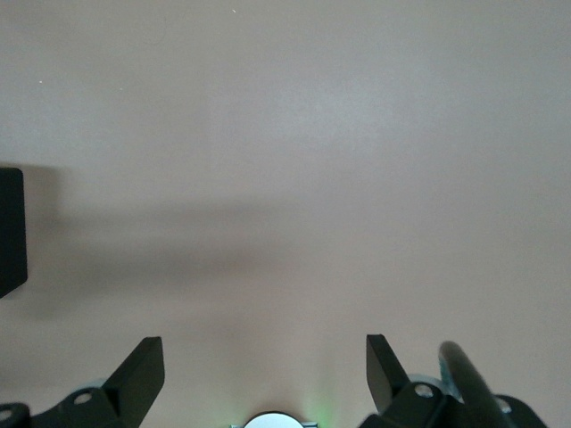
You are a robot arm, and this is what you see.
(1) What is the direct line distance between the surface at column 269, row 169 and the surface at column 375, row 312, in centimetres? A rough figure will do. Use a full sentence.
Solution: The Euclidean distance from the surface at column 269, row 169 to the surface at column 375, row 312 measures 35cm.
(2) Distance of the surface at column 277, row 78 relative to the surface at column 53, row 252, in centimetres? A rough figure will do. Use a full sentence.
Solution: The straight-line distance between the surface at column 53, row 252 and the surface at column 277, row 78 is 54cm.
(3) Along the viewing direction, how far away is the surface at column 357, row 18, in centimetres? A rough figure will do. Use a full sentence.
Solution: The estimated depth of the surface at column 357, row 18 from the camera is 59cm.
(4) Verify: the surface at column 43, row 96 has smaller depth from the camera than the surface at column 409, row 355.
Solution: yes
